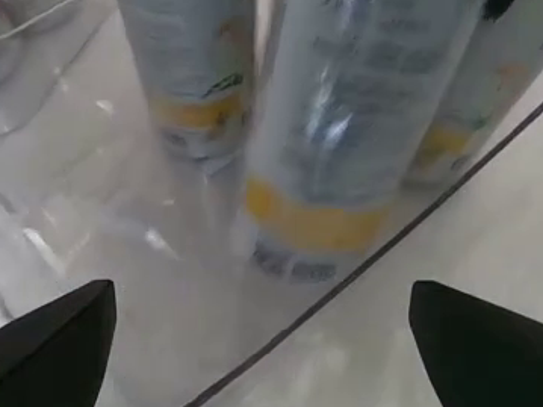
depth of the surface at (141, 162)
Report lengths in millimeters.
269 millimeters from the camera.

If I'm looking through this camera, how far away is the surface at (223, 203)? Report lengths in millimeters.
Maybe 259 millimeters.

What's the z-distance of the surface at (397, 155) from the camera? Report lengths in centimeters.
The depth is 15.4 centimeters.

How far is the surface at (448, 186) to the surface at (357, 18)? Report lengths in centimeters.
It comes to 16.8 centimeters.

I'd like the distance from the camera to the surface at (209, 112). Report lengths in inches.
Looks like 8.8 inches.

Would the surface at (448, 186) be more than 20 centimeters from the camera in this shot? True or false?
true

